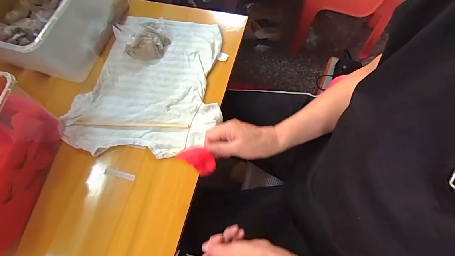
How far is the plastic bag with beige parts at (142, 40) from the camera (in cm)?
50.4
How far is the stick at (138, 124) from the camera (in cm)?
45.7
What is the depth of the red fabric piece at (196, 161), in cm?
36.7
